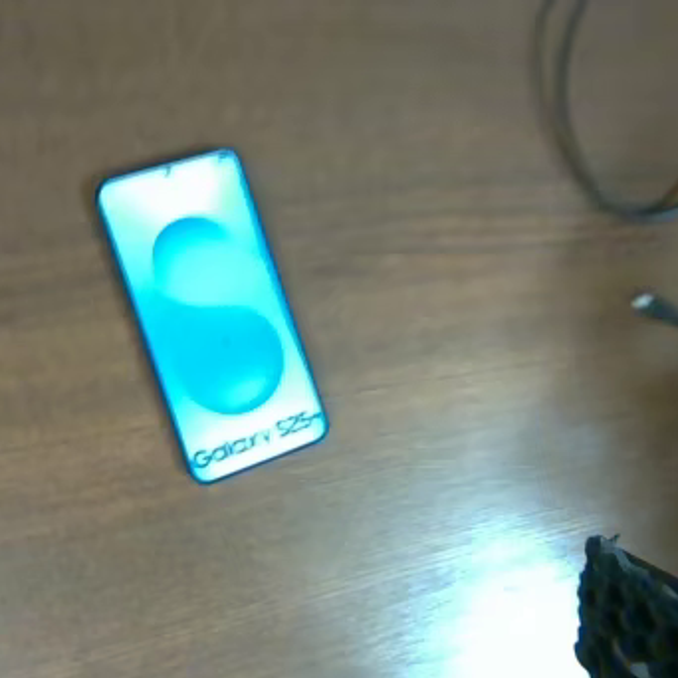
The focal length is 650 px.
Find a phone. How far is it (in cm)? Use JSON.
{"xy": [177, 207], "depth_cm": 32.2}
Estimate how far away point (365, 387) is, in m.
0.35
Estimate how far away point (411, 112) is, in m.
0.37
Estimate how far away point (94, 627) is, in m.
0.31
